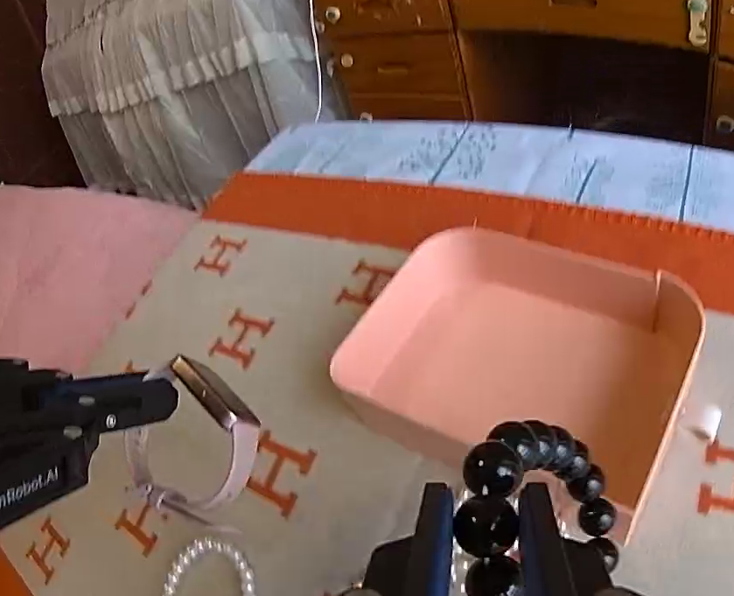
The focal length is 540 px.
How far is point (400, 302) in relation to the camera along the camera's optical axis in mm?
326

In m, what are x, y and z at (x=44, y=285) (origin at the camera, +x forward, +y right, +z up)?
(0.898, -0.629, 0.041)

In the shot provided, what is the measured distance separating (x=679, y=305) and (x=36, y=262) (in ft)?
3.769

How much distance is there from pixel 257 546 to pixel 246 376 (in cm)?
12.5

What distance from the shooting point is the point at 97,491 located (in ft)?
1.164

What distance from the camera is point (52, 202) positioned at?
1161 mm

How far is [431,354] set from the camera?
12.85 inches

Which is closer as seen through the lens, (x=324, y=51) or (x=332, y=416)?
(x=332, y=416)

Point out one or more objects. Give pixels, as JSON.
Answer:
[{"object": "black bead bracelet", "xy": [544, 457]}, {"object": "watch", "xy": [220, 422]}]

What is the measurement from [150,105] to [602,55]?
129.4 centimetres

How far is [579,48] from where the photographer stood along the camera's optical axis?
3.633ft

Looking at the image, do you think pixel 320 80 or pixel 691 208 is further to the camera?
pixel 320 80

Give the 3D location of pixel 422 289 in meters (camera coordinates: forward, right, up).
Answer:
(0.338, 0.035, 0.006)

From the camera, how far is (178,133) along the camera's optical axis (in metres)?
1.547

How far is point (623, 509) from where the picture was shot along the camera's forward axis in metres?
0.184

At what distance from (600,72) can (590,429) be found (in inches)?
45.21

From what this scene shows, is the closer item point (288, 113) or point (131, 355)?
point (131, 355)

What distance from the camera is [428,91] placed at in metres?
1.128
